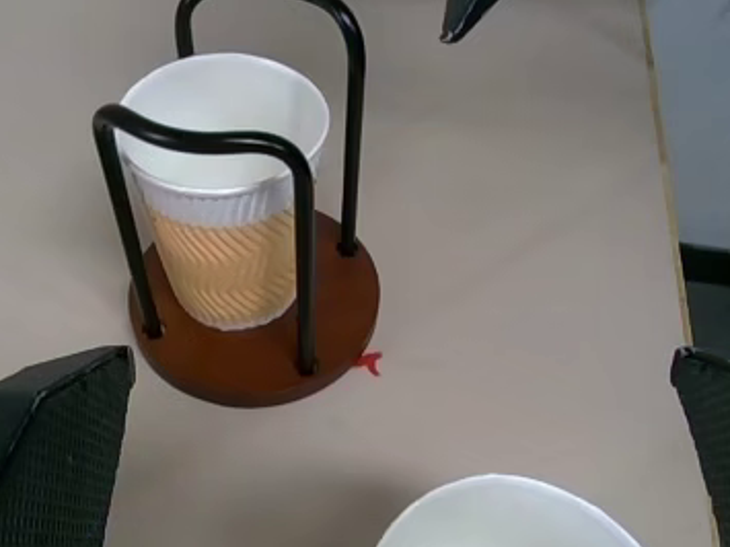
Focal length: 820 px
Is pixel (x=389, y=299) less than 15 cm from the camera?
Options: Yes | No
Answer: No
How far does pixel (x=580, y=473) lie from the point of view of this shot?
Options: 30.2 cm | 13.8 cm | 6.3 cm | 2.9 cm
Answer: 30.2 cm
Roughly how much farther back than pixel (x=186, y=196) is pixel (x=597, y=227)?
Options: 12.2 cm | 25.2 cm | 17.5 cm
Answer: 12.2 cm
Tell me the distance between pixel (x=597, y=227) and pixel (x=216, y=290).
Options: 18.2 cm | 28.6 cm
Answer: 18.2 cm
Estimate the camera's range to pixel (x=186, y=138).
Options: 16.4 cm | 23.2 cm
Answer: 23.2 cm
